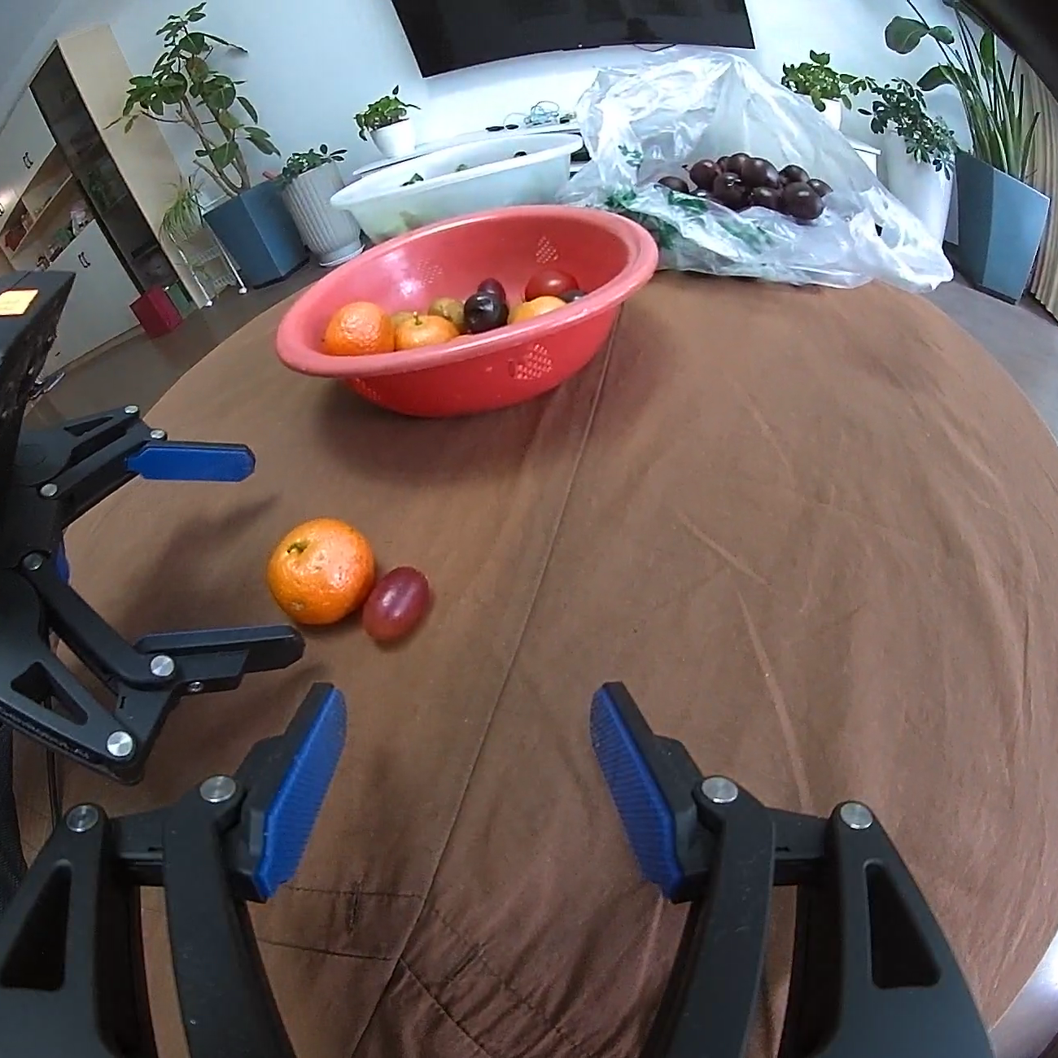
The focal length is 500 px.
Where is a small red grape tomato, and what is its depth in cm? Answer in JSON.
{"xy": [394, 603], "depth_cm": 16.0}
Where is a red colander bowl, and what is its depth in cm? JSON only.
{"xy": [514, 375], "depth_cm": 18.9}
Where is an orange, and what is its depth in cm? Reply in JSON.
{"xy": [321, 570], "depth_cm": 16.0}
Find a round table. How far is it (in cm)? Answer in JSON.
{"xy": [832, 530], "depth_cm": 14.2}
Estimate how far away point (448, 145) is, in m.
1.445
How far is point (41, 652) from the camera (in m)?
0.101
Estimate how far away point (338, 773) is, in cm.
14.2
